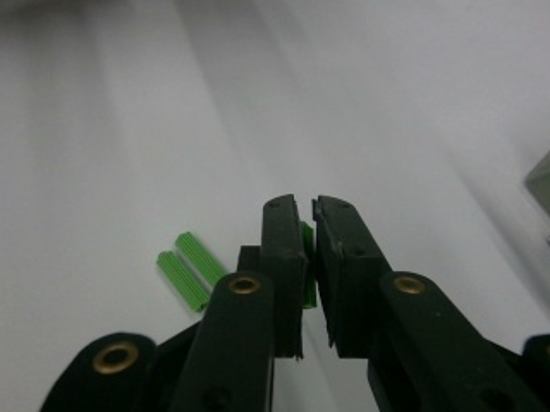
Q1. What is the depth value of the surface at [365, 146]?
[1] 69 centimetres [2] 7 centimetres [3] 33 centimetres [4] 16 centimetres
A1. [4] 16 centimetres

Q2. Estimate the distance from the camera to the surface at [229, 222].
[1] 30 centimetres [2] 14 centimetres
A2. [2] 14 centimetres

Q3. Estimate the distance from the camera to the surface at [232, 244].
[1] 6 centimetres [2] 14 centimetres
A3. [2] 14 centimetres

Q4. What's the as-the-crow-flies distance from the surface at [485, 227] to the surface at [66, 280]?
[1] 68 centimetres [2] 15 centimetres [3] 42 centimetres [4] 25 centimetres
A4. [2] 15 centimetres

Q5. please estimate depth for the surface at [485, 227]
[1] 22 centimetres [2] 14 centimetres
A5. [2] 14 centimetres

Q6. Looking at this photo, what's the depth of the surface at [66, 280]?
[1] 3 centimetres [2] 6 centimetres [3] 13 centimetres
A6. [3] 13 centimetres

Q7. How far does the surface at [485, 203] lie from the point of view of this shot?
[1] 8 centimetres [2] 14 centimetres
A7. [2] 14 centimetres

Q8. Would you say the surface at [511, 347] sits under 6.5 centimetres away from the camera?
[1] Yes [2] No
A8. [2] No

